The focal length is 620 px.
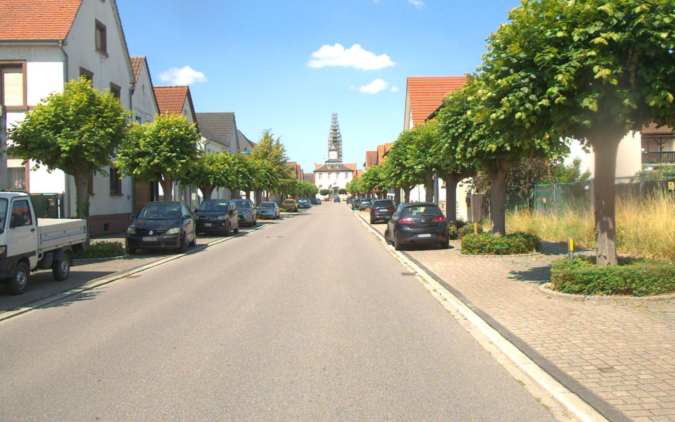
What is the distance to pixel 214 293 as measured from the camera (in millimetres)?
10503

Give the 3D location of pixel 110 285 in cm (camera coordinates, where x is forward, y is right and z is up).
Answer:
(1243, -453, -142)

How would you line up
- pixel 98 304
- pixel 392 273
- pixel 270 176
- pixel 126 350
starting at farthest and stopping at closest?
1. pixel 270 176
2. pixel 392 273
3. pixel 98 304
4. pixel 126 350

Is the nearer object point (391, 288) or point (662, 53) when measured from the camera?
point (662, 53)

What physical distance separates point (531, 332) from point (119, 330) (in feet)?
16.2

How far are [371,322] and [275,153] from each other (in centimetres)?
5505

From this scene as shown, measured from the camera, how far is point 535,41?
949 centimetres

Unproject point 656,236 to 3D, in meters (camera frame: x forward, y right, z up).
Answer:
(14.38, 7.52, -0.58)

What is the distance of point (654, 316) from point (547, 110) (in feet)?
11.5

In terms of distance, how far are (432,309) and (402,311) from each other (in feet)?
1.63

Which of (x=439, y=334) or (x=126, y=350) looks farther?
(x=439, y=334)

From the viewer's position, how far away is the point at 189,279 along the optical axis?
12853 millimetres

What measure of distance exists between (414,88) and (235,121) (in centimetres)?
1787

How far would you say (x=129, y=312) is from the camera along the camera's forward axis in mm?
9028

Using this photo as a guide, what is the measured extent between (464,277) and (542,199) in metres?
16.3

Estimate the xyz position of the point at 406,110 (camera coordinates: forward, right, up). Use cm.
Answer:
(6240, 708, 973)

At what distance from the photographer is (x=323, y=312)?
860cm

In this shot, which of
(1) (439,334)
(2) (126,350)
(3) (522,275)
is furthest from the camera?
(3) (522,275)

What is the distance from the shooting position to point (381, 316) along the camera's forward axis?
843 centimetres

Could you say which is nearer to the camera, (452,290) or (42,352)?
(42,352)

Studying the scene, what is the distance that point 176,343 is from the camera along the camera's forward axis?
6.72 meters

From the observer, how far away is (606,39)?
864 cm

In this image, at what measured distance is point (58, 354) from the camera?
653cm
